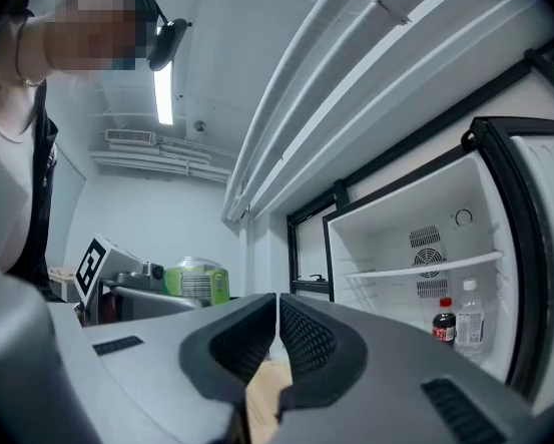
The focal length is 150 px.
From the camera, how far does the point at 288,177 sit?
1558 mm

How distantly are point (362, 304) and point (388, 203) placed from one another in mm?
301

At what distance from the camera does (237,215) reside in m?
2.411

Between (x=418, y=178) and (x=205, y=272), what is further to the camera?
(x=418, y=178)

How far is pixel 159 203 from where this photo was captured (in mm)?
2171

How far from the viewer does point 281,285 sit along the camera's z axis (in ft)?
5.513

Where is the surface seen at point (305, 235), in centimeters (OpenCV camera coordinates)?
(32.4, 15.1, 172.1)

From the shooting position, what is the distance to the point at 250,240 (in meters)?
2.358

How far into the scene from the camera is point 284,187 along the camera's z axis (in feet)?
5.616

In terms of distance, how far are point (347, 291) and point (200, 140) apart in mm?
3081

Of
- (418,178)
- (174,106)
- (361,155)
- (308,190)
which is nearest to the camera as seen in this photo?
(418,178)

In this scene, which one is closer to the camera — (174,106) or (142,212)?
(174,106)

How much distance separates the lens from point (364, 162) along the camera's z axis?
994 mm

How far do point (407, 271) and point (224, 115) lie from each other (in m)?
2.759

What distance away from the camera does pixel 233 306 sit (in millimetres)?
82

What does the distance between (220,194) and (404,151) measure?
271.6 cm

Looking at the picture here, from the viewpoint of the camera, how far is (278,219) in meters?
1.946

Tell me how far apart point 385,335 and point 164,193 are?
9.905 feet

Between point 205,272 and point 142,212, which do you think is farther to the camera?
point 142,212

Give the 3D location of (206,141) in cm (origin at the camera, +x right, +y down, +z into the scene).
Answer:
(-130.0, -147.7, 246.0)

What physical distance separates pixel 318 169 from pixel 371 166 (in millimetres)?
409

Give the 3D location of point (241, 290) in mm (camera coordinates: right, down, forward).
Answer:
(-512, 992, 2066)

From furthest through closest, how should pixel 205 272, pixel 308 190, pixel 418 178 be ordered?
pixel 308 190 → pixel 418 178 → pixel 205 272
